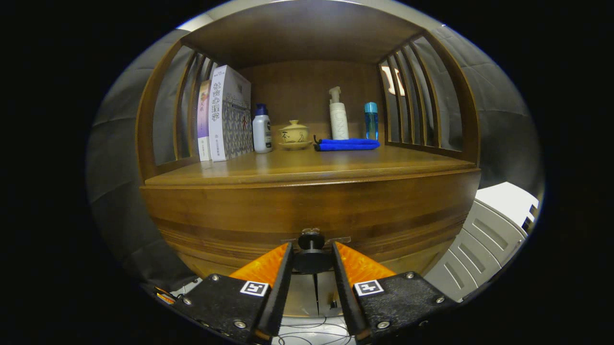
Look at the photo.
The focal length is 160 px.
> Between the saucer at [295, 146] and the dark round drawer knob at [312, 241], what's the distance, in inches?
Approximately 10.6 in.
> What's the range from the camera to the folded blue cloth at [347, 144], in inches?
Its depth is about 12.4 in.
> Along the viewing direction, how far away is the dark round drawer knob at [312, 241], in inches?
Somewhere near 5.6 in.
